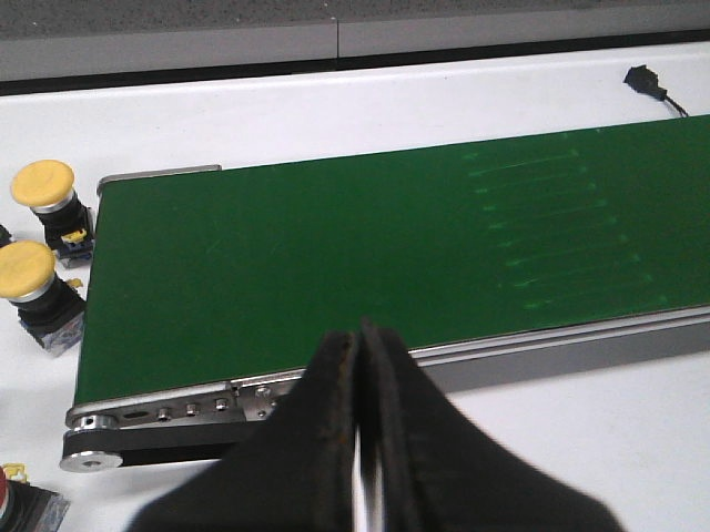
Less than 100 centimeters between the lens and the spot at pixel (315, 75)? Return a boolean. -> true
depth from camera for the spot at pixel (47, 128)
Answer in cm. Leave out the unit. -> 48.3
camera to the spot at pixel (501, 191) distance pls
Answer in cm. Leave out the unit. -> 36.0
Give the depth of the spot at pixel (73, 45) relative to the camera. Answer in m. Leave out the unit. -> 0.485
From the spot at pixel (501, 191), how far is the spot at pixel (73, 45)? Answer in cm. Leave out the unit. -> 39.3
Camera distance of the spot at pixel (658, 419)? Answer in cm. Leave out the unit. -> 34.3
